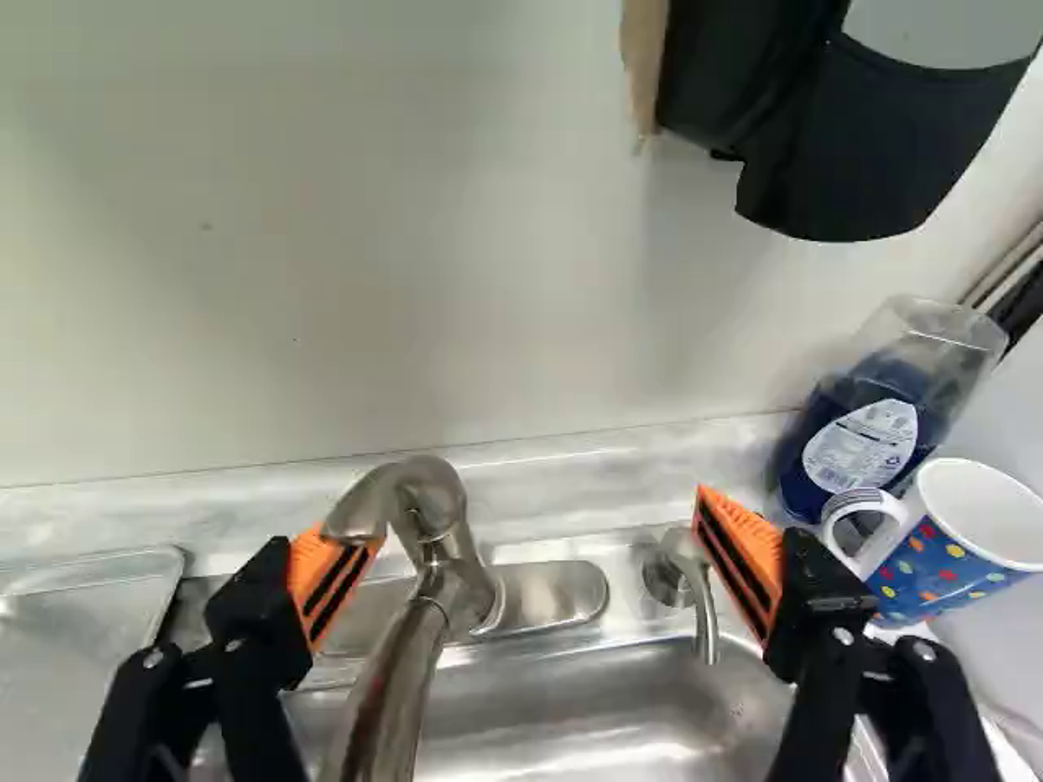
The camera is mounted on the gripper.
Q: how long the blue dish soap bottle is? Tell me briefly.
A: Looks like 8.2 inches.
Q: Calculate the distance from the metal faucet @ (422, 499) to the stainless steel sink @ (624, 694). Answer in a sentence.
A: My estimate is 9.8 inches.
